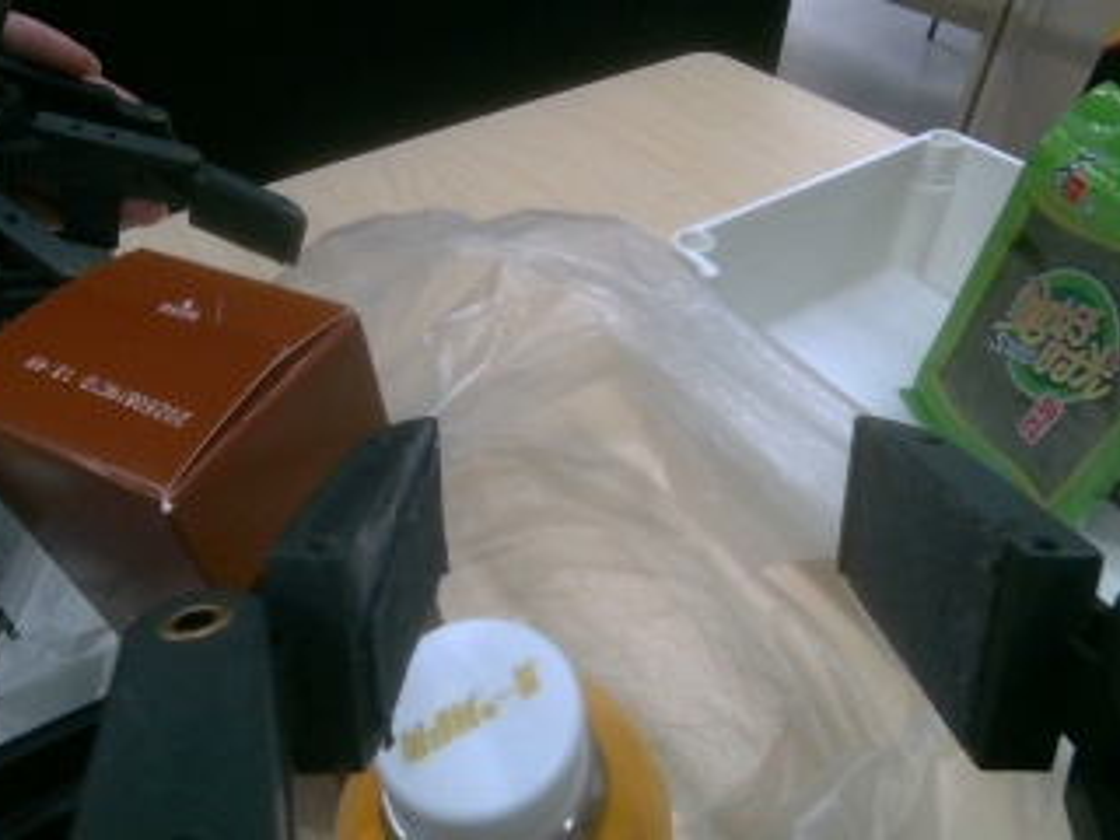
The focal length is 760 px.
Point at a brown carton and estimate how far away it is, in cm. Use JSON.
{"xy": [159, 411], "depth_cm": 11.4}
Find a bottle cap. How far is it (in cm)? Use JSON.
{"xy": [488, 761], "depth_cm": 9.8}
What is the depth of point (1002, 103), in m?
1.644
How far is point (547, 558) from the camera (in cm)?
31.8
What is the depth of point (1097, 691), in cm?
6.8
